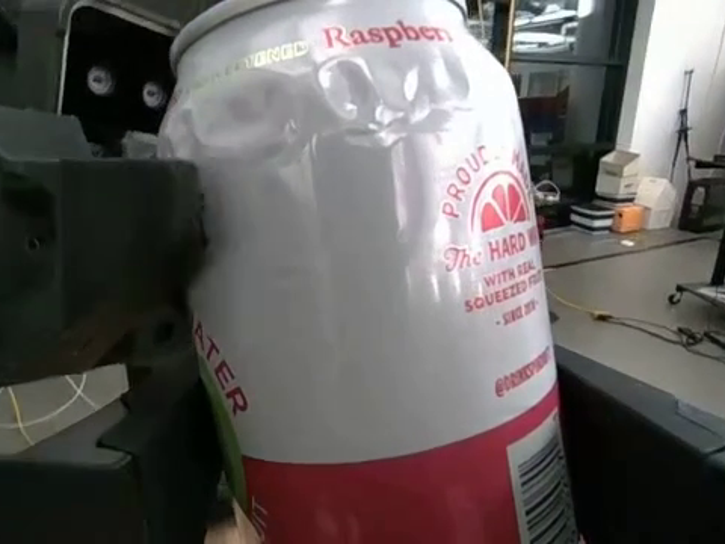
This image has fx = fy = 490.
- 3D dist the point at 722,351 to the point at 718,370: 26.9 centimeters
- 3D dist the point at 357,342 to the point at 354,144: 2.6 centimeters
- 3D dist the point at 115,432 to the point at 468,71: 6.9 centimeters
- the point at 722,351 depth (from camera): 284.3 centimeters
- camera depth of the point at 468,71: 7.1 centimeters
- range to the point at 718,370: 264.5 centimeters
